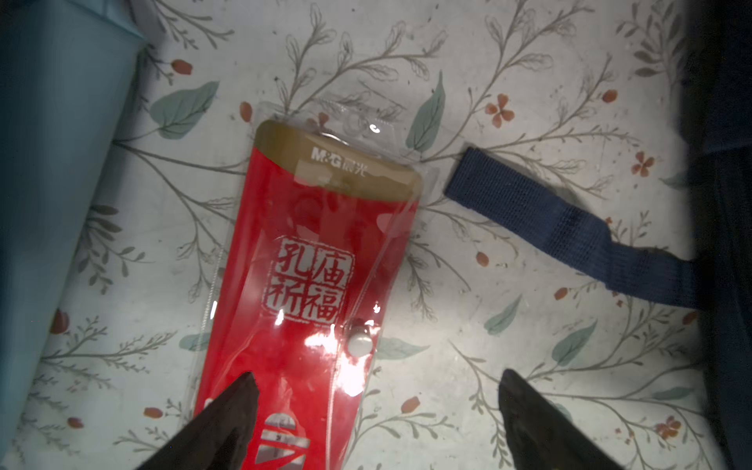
Compared to the navy strap seen at 529,212, is the red packet seen at 310,252 more to the left or to the right in this photo? -> Left.
Does a forward move of 0.85 inches take the gripper's fingertips past the red packet seen at 310,252? -> No.
In which vertical direction within the image would the gripper move away from the red packet seen at 310,252? -> Down.
